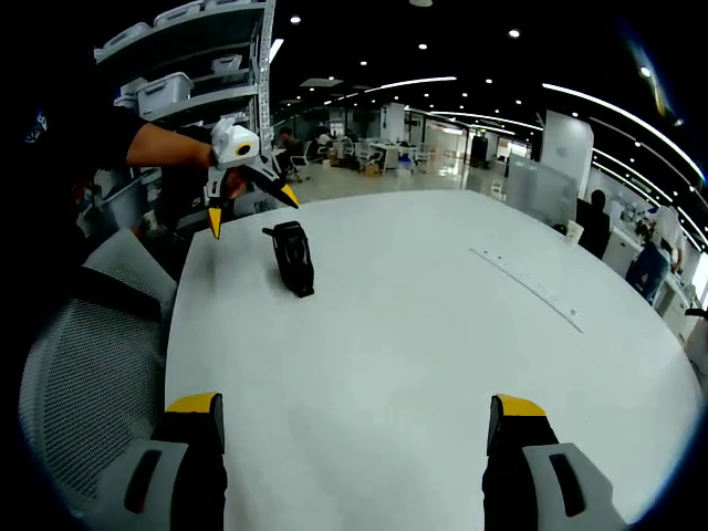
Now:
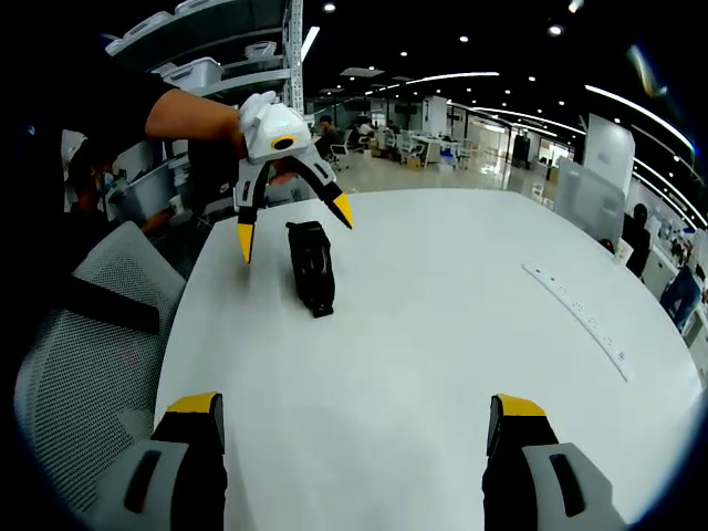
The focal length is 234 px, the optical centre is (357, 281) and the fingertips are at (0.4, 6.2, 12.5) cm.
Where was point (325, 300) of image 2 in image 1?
[307, 282]
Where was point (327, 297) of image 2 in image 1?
[308, 280]
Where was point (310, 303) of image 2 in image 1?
[293, 288]
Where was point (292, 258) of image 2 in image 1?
[276, 251]
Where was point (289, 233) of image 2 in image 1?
[270, 234]
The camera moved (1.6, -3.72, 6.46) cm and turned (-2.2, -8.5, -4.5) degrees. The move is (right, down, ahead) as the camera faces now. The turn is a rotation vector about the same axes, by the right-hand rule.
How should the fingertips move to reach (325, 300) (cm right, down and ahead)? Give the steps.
Match in image 1: (307, 282)
Lens distortion: small
Corrected for the turn = (307, 282) rotated by (2.2, 8.5, 4.5) degrees = (343, 271)
Parallax in y = 271 - 300 = -29 px
Pixels from centre = 271 - 281 = -10 px
Depth = (focal length × move down - pixels from centre × move ahead) / parallax = (234 × (-3.72) - (-10) × 6.46) / (-29) = (-870.48 - (-64.6)) / (-29) = -805.88 / (-29) = 27.8 cm
Right of the camera = (x - centre x) × depth / focal length = (325 - 357) × 27.8 / 234 = -3.8 cm
Down from the camera = (y - centre y) × depth / focal length = (300 - 281) × 27.8 / 234 = 2.3 cm
From the fingertips = (right, down, depth) - fingertips = (-3.8, 2.3, 27.8) - (0.4, 6.2, 12.5) = (-4.2, -3.9, 15.3) cm
Is that point where the fingertips would close? no
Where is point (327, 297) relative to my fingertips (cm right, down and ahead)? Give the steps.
Match in image 1: (308, 280)
Lens distortion: small
Corrected for the turn = (308, 280) rotated by (2.2, 8.5, 4.5) degrees = (344, 269)
Parallax in y = 269 - 297 = -28 px
Pixels from centre = 269 - 281 = -12 px
Depth = (focal length × move down - pixels from centre × move ahead) / parallax = (234 × (-3.72) - (-12) × 6.46) / (-28) = (-870.48 - (-77.52)) / (-28) = -792.96 / (-28) = 28.3 cm
Right of the camera = (x - centre x) × depth / focal length = (327 - 357) × 28.3 / 234 = -3.6 cm
Down from the camera = (y - centre y) × depth / focal length = (297 - 281) × 28.3 / 234 = 1.9 cm
From the fingertips = (right, down, depth) - fingertips = (-3.6, 1.9, 28.3) - (0.4, 6.2, 12.5) = (-4.0, -4.3, 15.8) cm
Is that point where the fingertips would close? no
